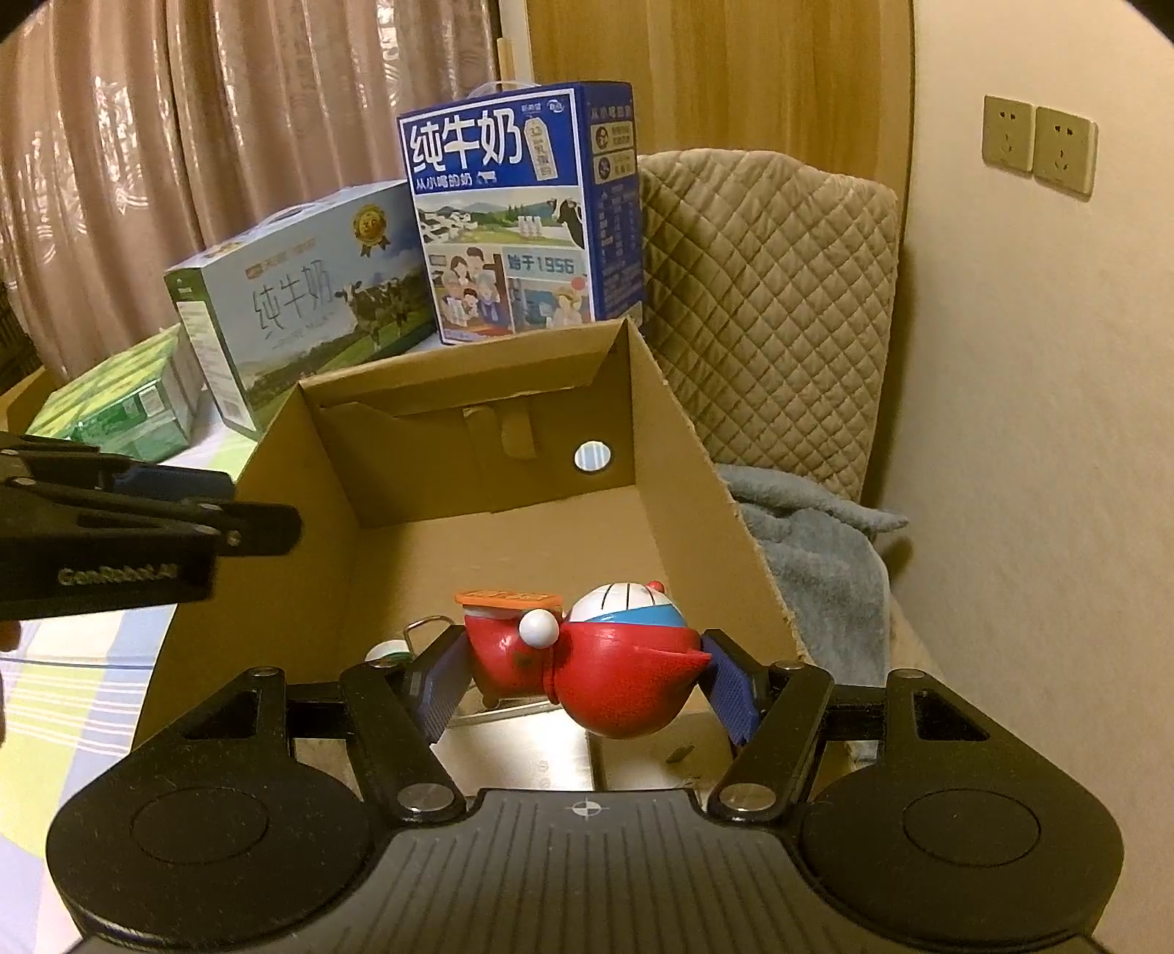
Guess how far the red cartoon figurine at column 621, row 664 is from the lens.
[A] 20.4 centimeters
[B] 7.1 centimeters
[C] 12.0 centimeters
C
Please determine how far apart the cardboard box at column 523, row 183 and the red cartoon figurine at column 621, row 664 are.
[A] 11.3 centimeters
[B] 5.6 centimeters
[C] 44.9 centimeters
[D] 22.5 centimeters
C
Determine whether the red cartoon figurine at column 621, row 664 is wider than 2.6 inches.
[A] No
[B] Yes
A
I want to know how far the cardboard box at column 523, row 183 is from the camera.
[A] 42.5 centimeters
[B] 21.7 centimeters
A
